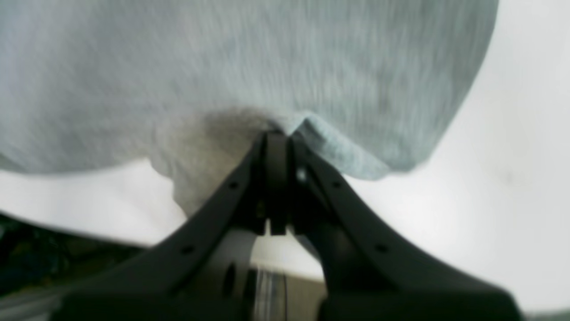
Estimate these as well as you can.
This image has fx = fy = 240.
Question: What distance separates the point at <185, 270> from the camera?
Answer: 5.3 centimetres

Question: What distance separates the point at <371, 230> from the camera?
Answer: 6.4 centimetres

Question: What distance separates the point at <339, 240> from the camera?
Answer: 6.9 centimetres

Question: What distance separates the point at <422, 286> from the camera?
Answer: 4.9 centimetres

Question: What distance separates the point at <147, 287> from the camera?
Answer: 4.8 centimetres

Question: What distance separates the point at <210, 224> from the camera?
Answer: 6.7 centimetres

